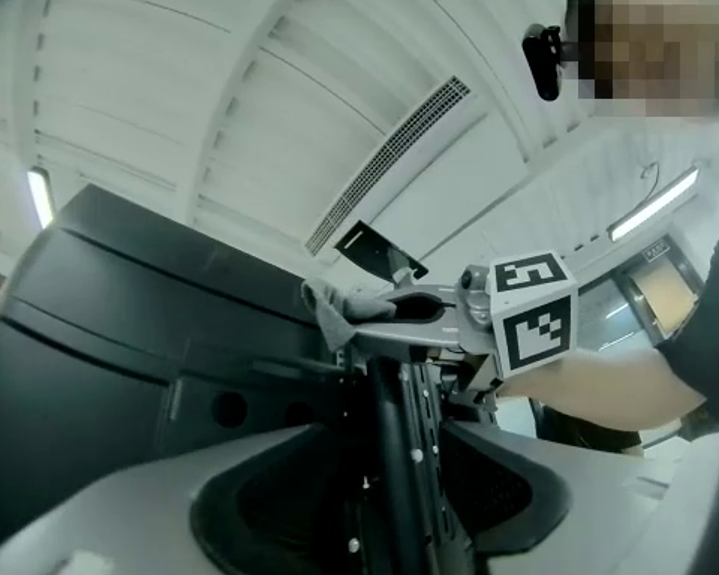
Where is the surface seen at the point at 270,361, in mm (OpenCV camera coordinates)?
(-93, 74, 218)

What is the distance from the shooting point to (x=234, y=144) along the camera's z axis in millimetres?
1263

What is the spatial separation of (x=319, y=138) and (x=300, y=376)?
146.9 cm

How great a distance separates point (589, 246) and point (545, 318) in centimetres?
328.7

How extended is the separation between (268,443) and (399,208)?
1461mm

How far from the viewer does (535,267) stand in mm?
151

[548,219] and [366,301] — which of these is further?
[548,219]

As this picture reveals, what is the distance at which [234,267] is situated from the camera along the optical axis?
360mm

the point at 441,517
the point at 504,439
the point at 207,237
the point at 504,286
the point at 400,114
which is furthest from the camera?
the point at 400,114

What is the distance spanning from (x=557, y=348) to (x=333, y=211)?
1.451 metres

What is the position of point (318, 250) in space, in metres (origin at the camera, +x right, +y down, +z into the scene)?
(-0.291, -0.261, 1.601)

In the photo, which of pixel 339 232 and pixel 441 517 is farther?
pixel 339 232

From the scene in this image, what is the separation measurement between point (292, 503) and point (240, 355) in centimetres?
16.9

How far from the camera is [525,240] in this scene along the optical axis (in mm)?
1986

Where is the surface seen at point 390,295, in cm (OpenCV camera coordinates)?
(3.2, 0.8, 23.6)

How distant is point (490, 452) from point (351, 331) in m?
0.141

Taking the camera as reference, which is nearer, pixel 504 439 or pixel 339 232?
pixel 504 439

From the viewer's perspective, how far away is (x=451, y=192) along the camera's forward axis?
1287 millimetres

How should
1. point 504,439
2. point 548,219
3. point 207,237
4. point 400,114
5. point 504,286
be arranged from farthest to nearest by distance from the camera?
point 548,219 > point 400,114 > point 207,237 > point 504,286 > point 504,439

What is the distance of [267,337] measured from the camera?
31.6 centimetres

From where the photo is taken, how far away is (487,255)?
215.3cm

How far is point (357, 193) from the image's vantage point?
131.6cm

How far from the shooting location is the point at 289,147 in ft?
4.304
